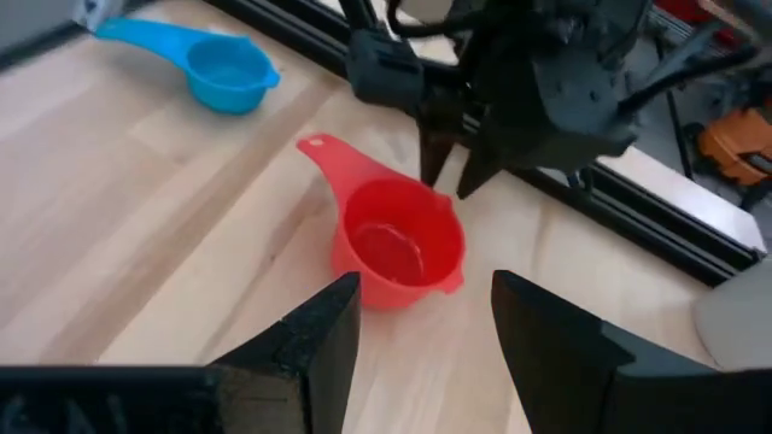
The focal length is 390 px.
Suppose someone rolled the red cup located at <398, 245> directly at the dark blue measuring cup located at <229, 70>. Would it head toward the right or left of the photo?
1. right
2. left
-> 2
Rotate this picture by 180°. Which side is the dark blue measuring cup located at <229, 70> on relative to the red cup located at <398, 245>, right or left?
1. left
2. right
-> 2
